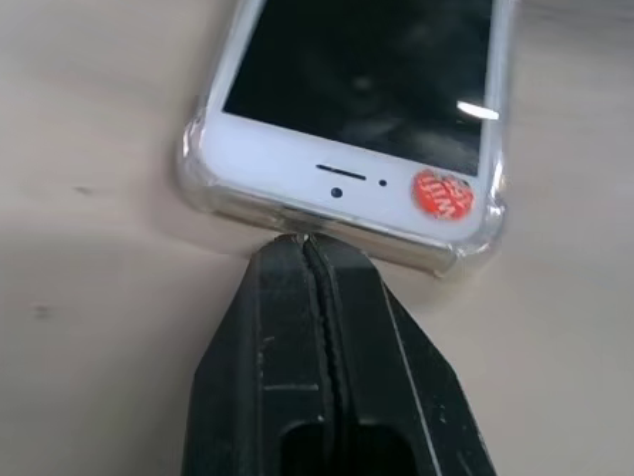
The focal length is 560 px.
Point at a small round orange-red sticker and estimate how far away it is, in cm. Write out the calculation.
Position in the image: (442, 196)
Edge pixels: (412, 187), (471, 205)
Size in the image = sqrt((471 - 412)**2 + (205 - 187)**2) = 62 px
True size ~ 1.1 cm
Distance = focal length * true size / size in the image = 560 * 1.1 / 62 = 9.9 cm
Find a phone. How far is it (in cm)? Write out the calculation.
Position in the image: (351, 118)
Edge pixels: (216, 65), (508, 85)
Size in the image = sqrt((508 - 216)**2 + (85 - 65)**2) = 293 px
True size ~ 6.0 cm
Distance = focal length * true size / size in the image = 560 * 6.0 / 293 = 11.5 cm
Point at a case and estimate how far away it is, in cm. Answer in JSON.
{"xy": [442, 259], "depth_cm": 9.8}
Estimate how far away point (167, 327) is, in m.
0.093
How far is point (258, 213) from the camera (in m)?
0.101
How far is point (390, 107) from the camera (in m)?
0.109
